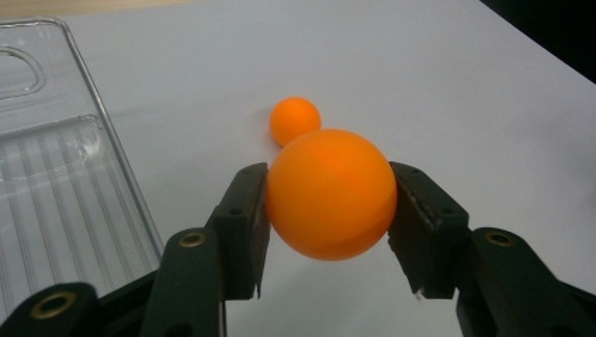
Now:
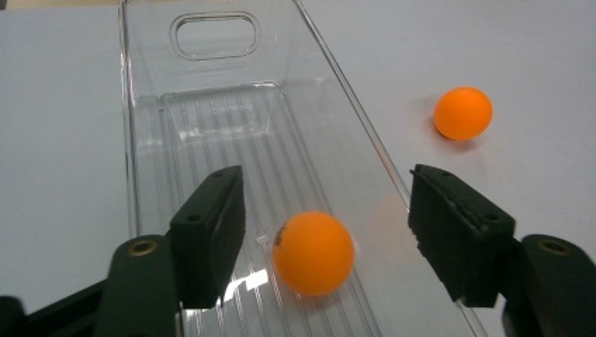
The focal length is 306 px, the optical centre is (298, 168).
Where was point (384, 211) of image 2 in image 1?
hidden
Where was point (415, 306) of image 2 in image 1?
[250, 335]
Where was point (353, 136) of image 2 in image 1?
[186, 163]
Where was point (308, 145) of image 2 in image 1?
[133, 182]
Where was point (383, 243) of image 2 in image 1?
hidden
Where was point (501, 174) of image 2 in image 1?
hidden
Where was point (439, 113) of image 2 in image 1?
[272, 124]
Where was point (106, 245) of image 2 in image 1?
out of view
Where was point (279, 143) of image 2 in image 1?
[95, 187]
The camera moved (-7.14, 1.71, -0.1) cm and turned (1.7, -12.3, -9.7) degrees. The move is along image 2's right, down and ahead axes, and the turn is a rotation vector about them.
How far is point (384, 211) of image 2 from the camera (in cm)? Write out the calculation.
In image 1: hidden, so can't triangulate
Estimated depth ≈ 20.0 cm
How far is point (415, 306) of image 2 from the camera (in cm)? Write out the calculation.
In image 1: (250, 335)
Lens distortion: small
Without the rotation = (250, 335) rotated by (-1.7, 12.3, 9.7) degrees = (287, 338)
Parallax in x = 287 - 415 = -128 px
Pixels from centre = 287 - 298 = -11 px
Depth = (focal length × move right - pixels from centre × move ahead) / parallax = (306 × (-7.14) - (-11) × (-0.1)) / (-128) = (-2184.84 - 1.1) / (-128) = -2185.94 / (-128) = 17.1 cm
